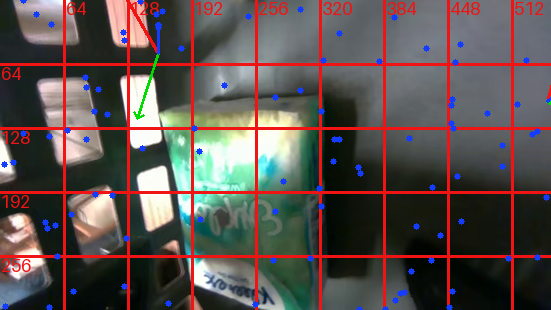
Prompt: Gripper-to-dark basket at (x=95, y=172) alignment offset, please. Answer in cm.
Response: Pointing the fingers straight at the dark basket at (x=95, y=172) calls for a shift of 5.9 cm to the left and 2.7 cm up.

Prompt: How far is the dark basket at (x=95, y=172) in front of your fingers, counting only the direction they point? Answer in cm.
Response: Along the gripper's pointing direction, the dark basket at (x=95, y=172) lies ahead of the fingertips by 0.9 cm.

